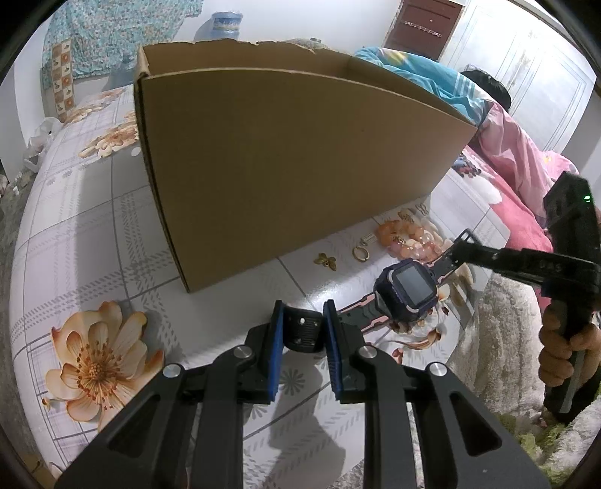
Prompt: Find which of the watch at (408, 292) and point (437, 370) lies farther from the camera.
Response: the watch at (408, 292)

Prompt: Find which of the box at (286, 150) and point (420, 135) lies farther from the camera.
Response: point (420, 135)

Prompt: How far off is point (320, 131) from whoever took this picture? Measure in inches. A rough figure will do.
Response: ~3 inches

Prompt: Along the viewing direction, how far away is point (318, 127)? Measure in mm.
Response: ~78 millimetres

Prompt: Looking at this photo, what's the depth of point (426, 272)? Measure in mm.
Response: ~150 millimetres

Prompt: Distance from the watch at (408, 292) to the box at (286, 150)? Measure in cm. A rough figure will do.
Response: ~11 centimetres

